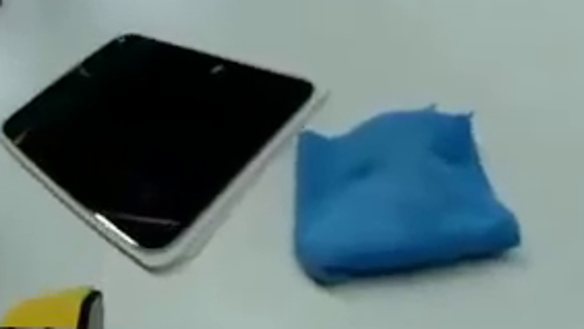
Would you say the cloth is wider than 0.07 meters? Yes
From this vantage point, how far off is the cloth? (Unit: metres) About 0.195 meters
